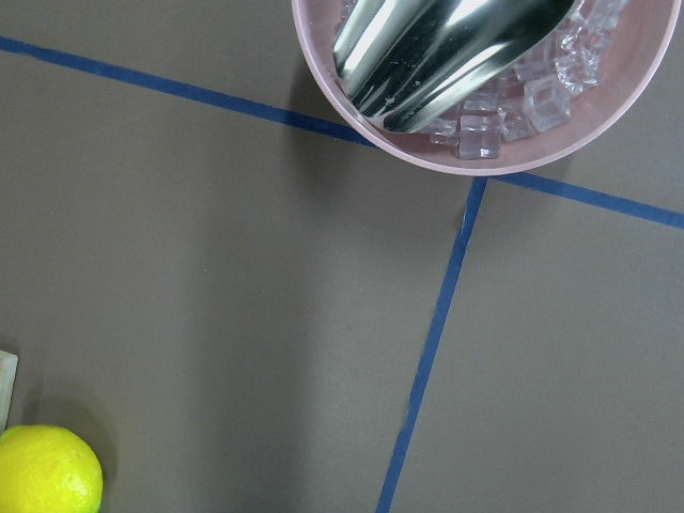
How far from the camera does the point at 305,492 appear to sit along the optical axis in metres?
0.388

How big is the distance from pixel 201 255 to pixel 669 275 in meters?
0.344

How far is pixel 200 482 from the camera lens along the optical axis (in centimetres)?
39.2

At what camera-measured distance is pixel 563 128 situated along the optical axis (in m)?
0.289

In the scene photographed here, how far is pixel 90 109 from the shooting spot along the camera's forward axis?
14.43 inches

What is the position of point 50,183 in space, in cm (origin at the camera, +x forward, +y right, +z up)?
(37.4, -22.2, 5.4)

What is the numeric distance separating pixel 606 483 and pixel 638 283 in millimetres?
155

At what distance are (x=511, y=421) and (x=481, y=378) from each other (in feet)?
0.132

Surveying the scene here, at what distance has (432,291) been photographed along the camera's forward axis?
14.43 inches

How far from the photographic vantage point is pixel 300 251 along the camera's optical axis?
369 mm

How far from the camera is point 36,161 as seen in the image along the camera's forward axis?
0.373 metres

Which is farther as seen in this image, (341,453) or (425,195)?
(341,453)

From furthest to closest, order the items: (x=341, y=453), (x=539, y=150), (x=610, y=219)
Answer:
(x=341, y=453) → (x=610, y=219) → (x=539, y=150)

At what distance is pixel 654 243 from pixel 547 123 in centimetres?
13.4

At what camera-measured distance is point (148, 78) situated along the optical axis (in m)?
0.362

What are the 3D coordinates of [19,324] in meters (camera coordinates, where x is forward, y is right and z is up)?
(0.387, -0.254, -0.055)

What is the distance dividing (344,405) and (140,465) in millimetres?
171

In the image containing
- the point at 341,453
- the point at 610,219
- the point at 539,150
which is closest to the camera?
the point at 539,150

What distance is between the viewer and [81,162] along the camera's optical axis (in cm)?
37.1

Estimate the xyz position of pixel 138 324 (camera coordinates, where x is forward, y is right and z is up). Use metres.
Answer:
(0.382, -0.158, -0.054)

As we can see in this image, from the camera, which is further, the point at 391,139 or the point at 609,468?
the point at 609,468

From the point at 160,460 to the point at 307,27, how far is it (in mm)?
336
